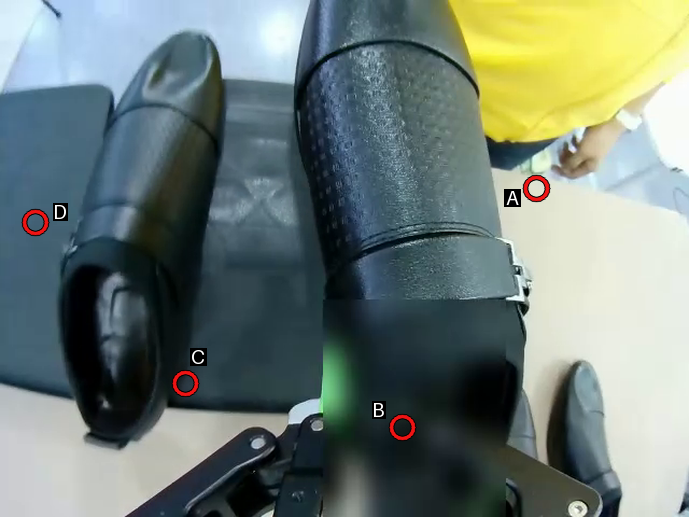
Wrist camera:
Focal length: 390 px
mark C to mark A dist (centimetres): 45
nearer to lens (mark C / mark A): mark C
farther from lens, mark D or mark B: mark D
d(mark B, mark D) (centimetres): 30
